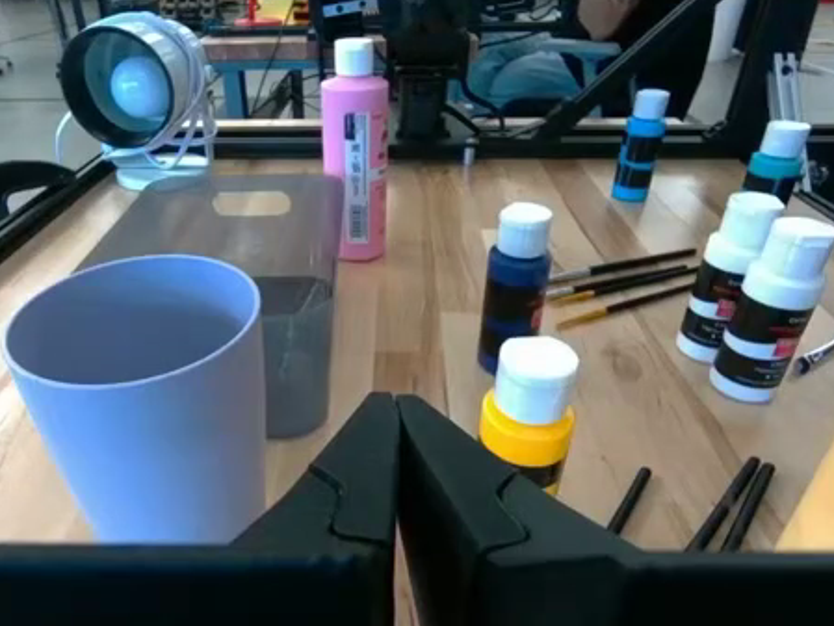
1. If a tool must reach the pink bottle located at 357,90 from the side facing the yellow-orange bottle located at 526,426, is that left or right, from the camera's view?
Right.
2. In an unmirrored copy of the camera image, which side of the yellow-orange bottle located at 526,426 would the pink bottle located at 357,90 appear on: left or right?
Left.
